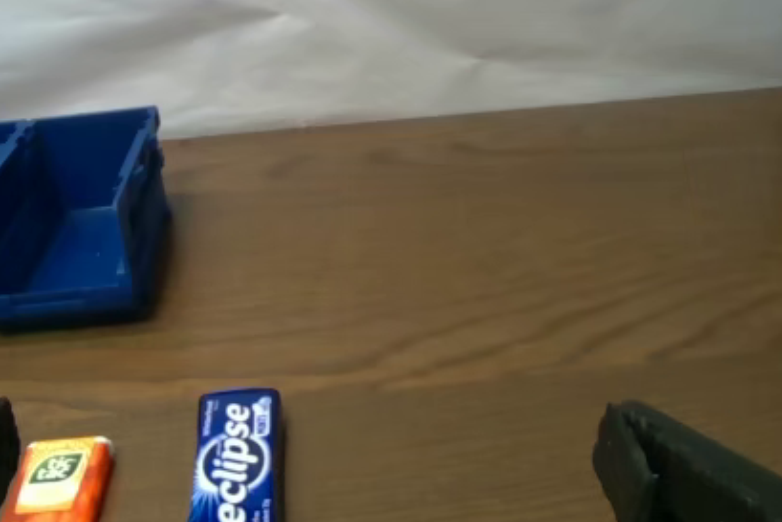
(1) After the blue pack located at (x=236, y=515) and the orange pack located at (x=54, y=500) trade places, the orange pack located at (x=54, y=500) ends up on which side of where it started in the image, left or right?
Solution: right
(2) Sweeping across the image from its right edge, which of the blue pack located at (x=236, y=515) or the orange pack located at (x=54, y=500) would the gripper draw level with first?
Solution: the blue pack
